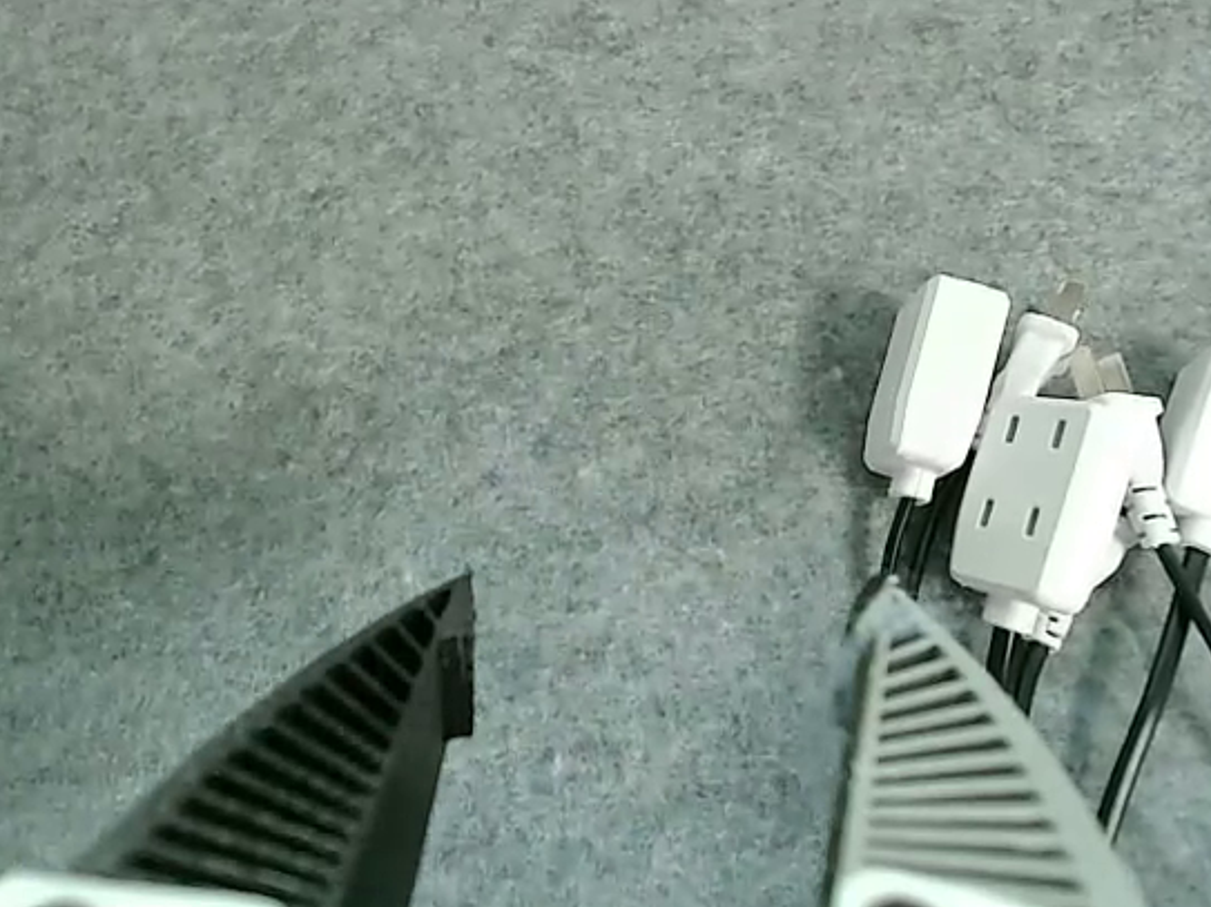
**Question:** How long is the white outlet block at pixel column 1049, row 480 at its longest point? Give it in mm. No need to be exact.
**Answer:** It's about 55 mm long.

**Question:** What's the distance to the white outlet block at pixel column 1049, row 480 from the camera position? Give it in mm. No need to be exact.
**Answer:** The depth is 232 mm.

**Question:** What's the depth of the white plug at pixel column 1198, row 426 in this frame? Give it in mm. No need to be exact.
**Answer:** About 247 mm.

